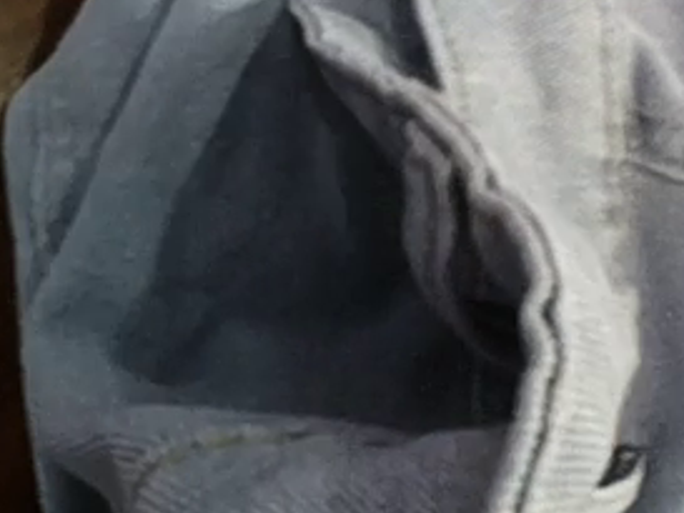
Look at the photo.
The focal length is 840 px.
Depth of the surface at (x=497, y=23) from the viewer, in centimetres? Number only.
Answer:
15.2
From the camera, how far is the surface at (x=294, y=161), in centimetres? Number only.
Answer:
15.7
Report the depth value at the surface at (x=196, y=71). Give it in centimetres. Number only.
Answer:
15.2
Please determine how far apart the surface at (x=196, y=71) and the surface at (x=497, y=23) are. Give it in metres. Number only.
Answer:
0.056
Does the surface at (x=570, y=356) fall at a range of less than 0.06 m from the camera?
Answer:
no
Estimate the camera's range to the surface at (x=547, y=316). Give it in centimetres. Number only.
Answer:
12.1
